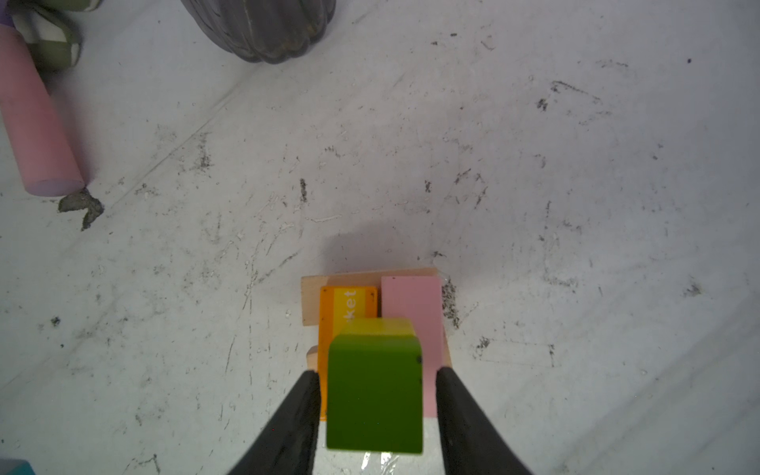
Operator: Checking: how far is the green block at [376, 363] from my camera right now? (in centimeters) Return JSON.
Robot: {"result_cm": 8.4}
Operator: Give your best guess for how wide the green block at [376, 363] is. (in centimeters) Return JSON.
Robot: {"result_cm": 2.9}
